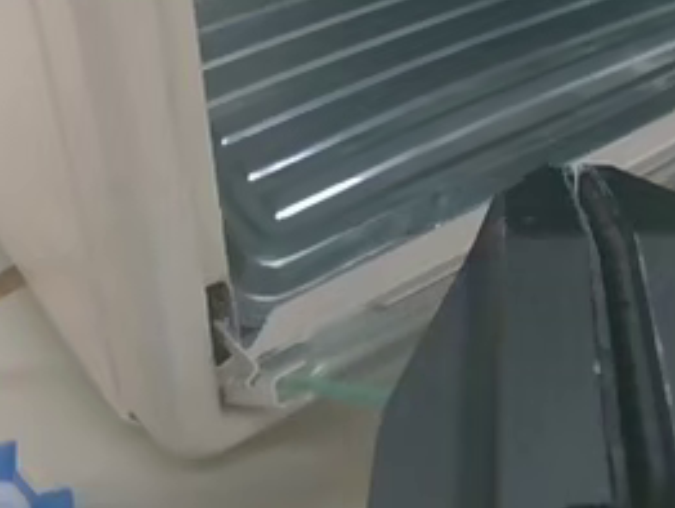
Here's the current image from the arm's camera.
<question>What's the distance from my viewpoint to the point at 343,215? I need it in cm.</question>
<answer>25.4 centimetres.</answer>
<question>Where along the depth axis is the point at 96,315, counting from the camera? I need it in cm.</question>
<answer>22.4 centimetres.</answer>
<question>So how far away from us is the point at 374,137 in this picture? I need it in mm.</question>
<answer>273 millimetres.</answer>
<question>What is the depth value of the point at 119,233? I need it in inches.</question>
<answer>7.7 inches.</answer>
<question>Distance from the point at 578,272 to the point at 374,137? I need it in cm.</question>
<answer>20.2 centimetres.</answer>
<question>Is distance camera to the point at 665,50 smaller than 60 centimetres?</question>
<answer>Yes.</answer>
